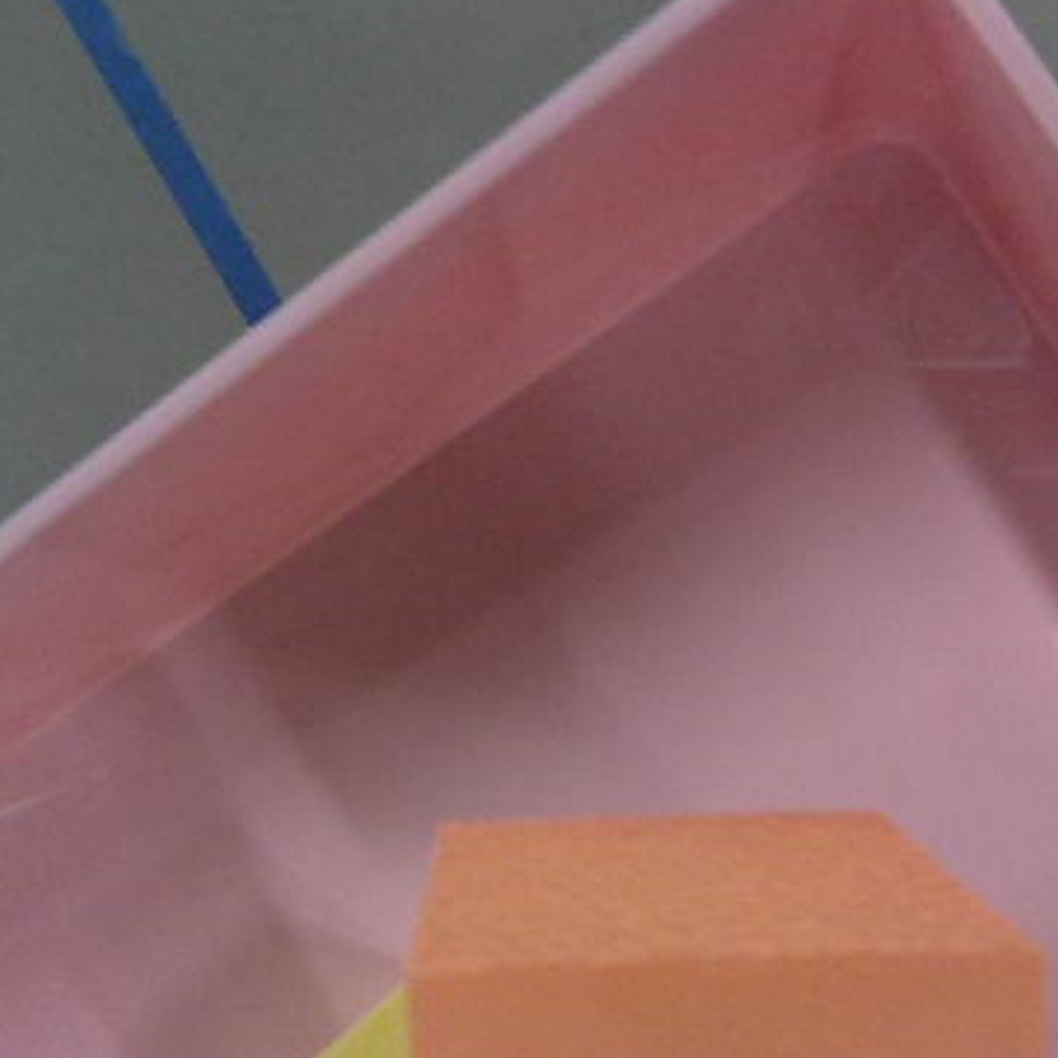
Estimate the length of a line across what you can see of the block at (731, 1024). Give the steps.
Physical size ≈ 4.6 cm
Opposite edges: (411, 1024), (1047, 1024)
Size in the image = 1047 - 411 = 636 px
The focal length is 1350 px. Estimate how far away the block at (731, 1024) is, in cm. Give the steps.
Depth = focal length × physical size / size in the image = 1350 × 4.6 / 636 = 9.8 cm
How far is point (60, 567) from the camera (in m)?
0.221
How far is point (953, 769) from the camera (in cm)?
26.5
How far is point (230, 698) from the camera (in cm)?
30.6
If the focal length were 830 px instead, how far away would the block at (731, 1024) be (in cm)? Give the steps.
Depth = focal length × physical size / size in the image = 830 × 4.6 / 636 = 6.0 cm
